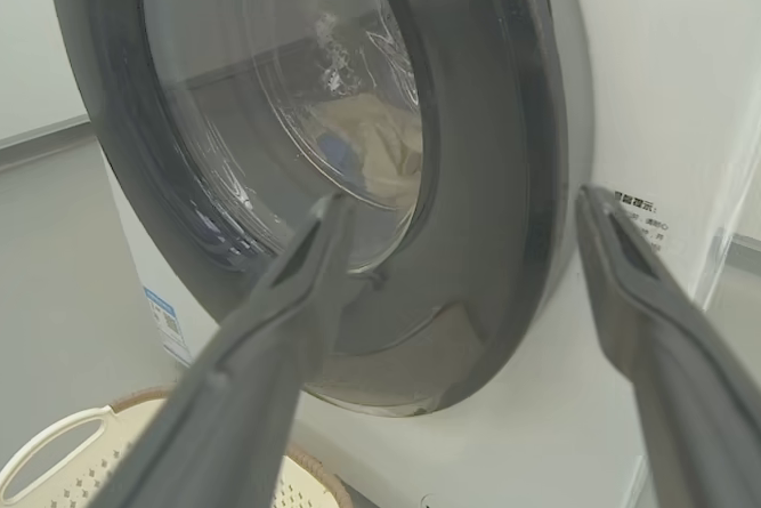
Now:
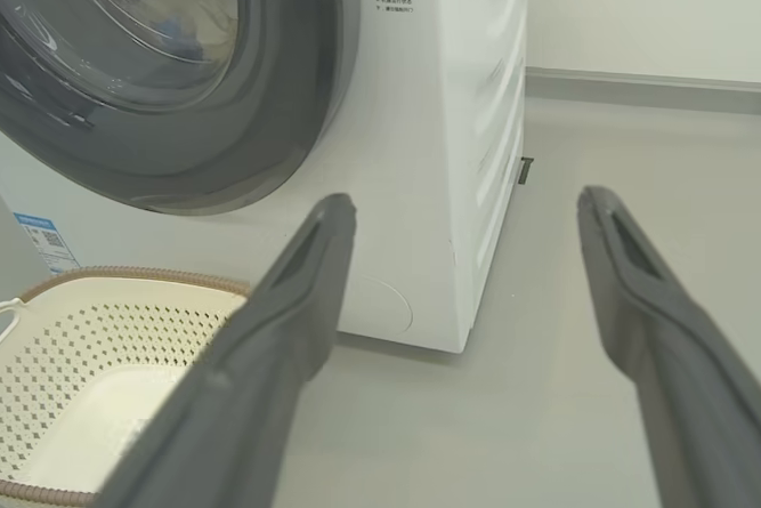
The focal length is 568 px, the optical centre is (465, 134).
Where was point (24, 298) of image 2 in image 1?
[116, 408]
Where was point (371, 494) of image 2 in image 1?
out of view
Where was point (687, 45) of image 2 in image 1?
out of view
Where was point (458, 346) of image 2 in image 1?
out of view
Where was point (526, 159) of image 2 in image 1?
hidden
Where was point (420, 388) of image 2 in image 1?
out of view
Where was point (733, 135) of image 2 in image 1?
out of view
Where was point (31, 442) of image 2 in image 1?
out of view
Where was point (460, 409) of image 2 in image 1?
out of view
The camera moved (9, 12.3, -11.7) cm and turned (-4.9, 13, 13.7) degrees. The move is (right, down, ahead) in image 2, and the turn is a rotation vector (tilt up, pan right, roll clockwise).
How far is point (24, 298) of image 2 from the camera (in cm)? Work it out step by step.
Match in image 1: (116, 408)
Lens distortion: too large to triangulate
Estimated depth ≈ 57.7 cm
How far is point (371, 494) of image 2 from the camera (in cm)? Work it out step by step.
Match in image 1: out of view, so can't triangulate
Estimated depth ≈ 54.0 cm
